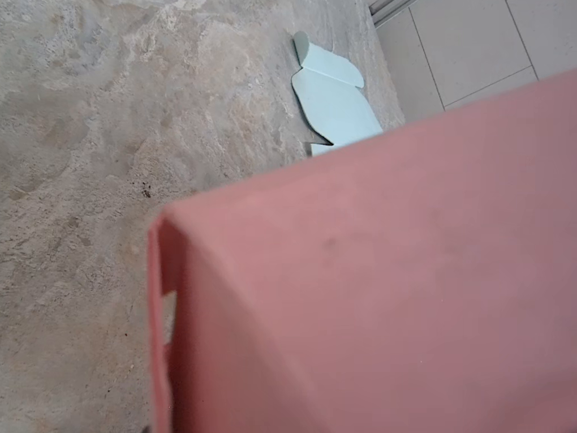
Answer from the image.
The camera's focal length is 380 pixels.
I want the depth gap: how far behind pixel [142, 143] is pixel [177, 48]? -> ~6.3 cm
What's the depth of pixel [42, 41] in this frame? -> ~21.4 cm
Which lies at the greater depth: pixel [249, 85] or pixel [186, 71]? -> pixel [249, 85]
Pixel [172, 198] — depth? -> ~27.0 cm
